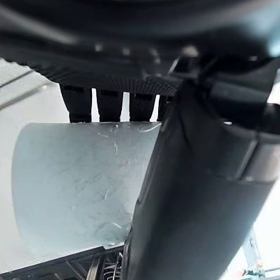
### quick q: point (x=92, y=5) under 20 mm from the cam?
no

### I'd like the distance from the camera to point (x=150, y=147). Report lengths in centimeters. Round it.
10

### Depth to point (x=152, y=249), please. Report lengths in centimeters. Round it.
7

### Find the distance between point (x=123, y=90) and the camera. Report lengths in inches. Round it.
4

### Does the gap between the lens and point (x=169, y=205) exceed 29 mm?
yes

